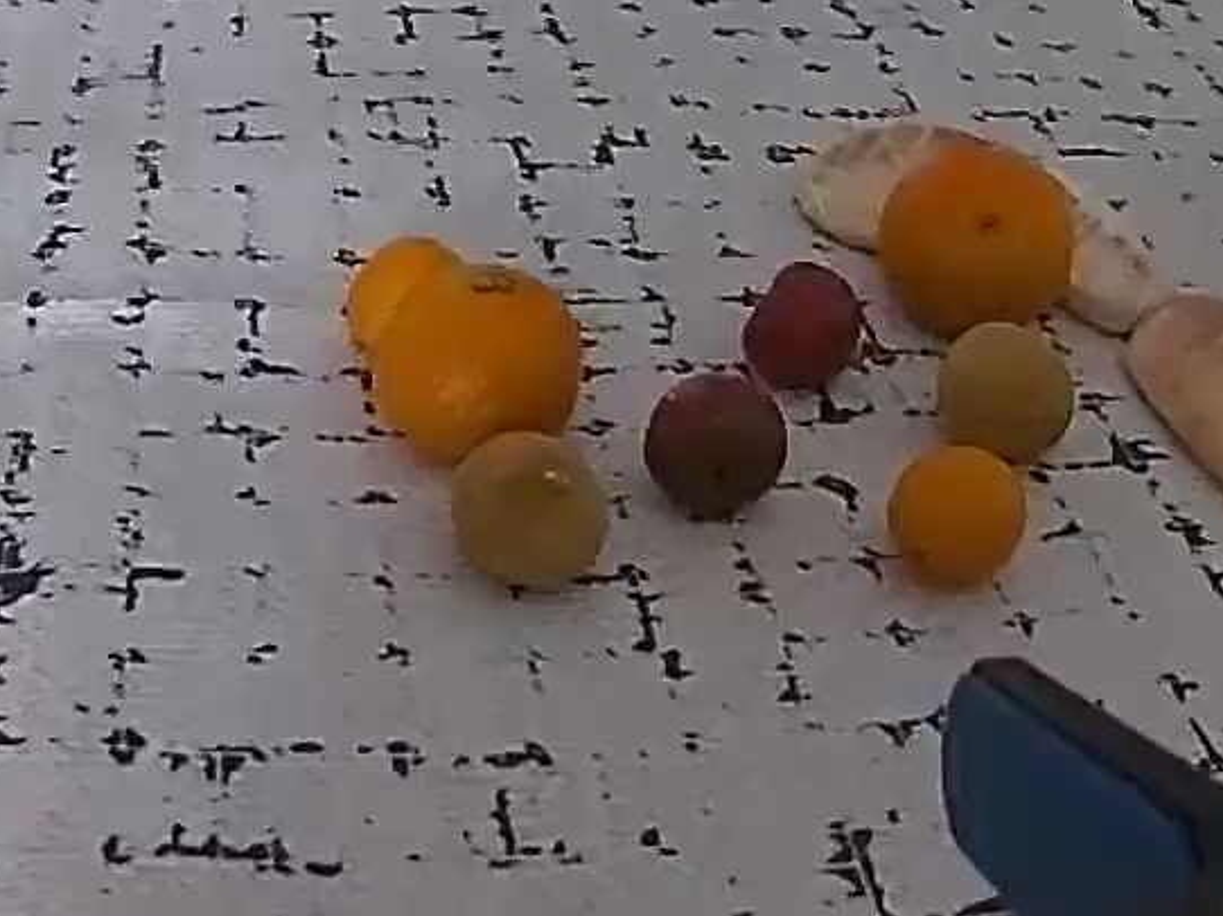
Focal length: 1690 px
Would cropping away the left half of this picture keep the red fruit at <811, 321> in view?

yes

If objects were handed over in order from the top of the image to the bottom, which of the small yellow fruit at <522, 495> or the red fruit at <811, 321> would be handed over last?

the small yellow fruit

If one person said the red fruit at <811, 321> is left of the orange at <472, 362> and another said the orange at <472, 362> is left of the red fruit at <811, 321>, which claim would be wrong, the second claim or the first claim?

the first claim

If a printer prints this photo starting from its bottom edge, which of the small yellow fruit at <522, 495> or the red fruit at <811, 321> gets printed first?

the small yellow fruit

